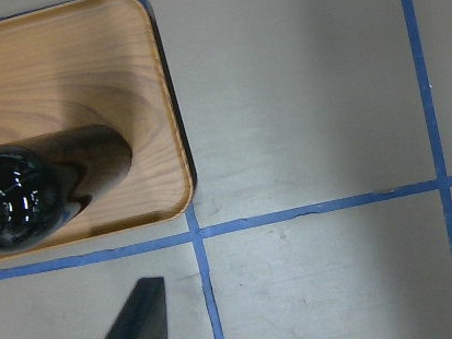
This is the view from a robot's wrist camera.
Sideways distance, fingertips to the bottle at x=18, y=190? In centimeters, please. left 17.5
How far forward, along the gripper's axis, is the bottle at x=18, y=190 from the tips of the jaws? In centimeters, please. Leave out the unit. 15.5
